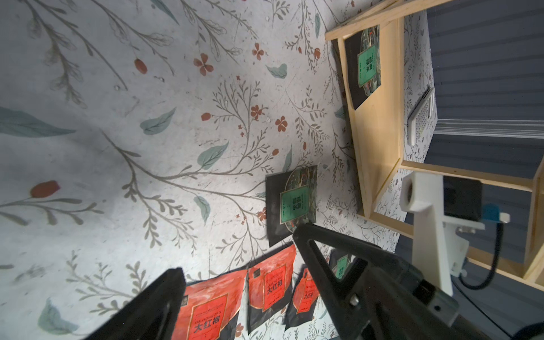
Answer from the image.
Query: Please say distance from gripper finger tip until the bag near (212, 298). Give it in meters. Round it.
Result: 0.13 m
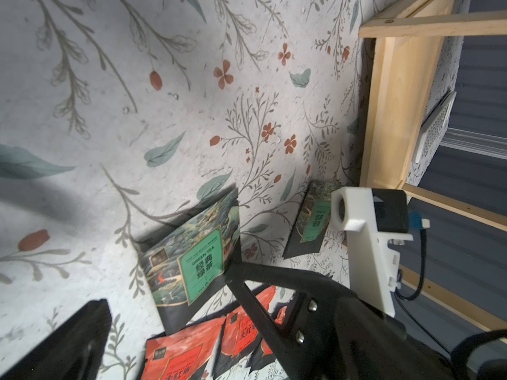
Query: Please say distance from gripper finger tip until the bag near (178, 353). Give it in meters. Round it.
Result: 0.13 m
